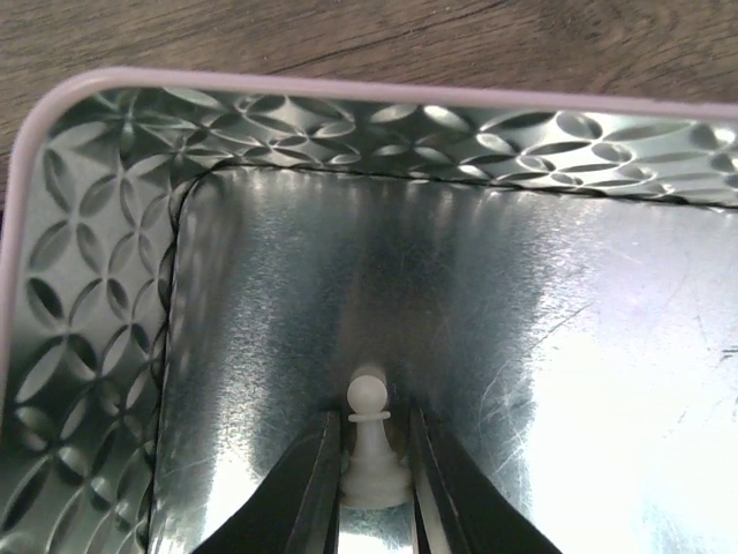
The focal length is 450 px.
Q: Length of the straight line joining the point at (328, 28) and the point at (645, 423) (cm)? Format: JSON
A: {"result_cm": 11.3}
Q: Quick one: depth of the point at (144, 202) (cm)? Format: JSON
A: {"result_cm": 8.6}
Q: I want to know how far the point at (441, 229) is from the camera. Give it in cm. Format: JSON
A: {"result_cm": 9.9}
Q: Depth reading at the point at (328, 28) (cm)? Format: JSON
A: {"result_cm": 10.3}
